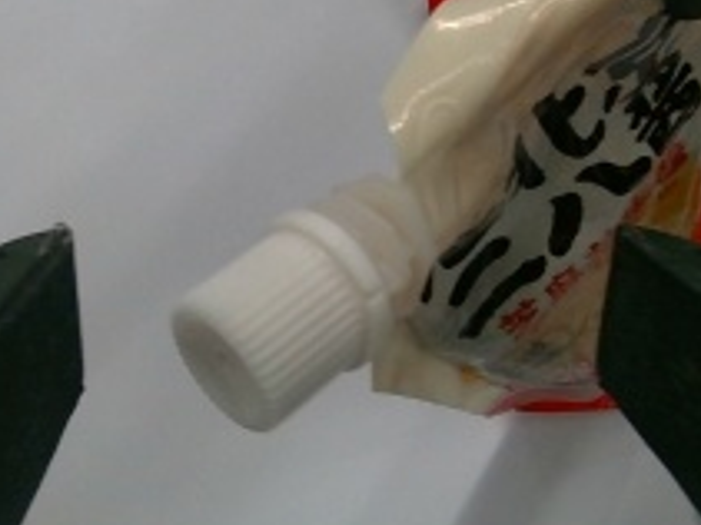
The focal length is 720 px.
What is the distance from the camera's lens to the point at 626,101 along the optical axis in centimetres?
11.1

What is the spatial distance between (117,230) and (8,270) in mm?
213

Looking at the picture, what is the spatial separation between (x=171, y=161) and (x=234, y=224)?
4.6cm

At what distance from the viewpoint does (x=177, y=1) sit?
1.186ft

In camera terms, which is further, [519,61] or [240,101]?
[240,101]

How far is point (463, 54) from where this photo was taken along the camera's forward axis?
0.087m

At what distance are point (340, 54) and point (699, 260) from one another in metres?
0.271

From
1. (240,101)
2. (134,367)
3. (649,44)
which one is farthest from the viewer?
(240,101)

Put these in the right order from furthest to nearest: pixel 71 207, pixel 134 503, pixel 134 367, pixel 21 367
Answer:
1. pixel 71 207
2. pixel 134 367
3. pixel 134 503
4. pixel 21 367

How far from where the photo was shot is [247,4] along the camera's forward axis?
35.8 centimetres

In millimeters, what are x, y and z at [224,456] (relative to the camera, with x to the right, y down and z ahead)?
(-42, 64, 239)

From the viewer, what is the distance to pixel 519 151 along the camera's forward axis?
0.336ft

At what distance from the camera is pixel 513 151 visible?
100 mm

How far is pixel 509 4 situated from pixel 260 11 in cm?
29.1

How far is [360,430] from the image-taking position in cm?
24.3

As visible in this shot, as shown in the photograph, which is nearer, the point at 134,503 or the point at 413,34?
the point at 134,503

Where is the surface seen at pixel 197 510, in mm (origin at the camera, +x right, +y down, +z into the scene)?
(-49, 79, 230)

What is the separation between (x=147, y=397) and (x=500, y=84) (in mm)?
196

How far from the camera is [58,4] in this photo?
1.193 ft

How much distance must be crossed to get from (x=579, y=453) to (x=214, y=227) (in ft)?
0.504

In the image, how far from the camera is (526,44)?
88mm

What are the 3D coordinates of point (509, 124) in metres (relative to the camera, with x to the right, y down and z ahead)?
(0.020, -0.018, 0.096)

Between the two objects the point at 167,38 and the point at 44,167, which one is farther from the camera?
the point at 167,38
